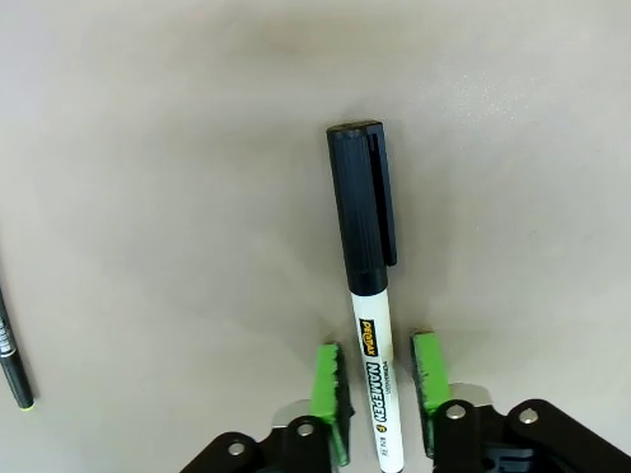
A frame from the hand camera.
Question: Give me the direct distance from the tan table at (575, 101) to the black cap at (369, 291). Reply in plain English.
Answer: The 3D distance between the tan table at (575, 101) and the black cap at (369, 291) comes to 8.7 cm.

Question: Give me the direct distance from point (191, 69) to point (124, 347). Reply in plain English.
Answer: The 3D distance between point (191, 69) and point (124, 347) comes to 11.0 cm.

Question: Give me the direct distance from point (486, 266) to point (333, 234). Reply in plain English.
Answer: The 3D distance between point (486, 266) and point (333, 234) comes to 5.1 cm.

